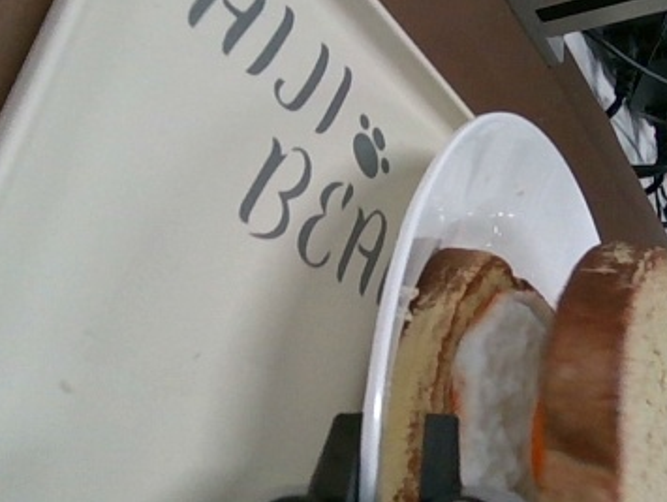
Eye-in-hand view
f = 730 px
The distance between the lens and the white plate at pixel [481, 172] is 231 mm.
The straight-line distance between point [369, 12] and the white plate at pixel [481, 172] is 62 mm.
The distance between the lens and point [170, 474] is 157 mm.
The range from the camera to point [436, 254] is 205 mm.
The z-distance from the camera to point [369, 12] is 219 mm.
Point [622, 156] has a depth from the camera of 503 mm.
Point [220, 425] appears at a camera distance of 169 mm.
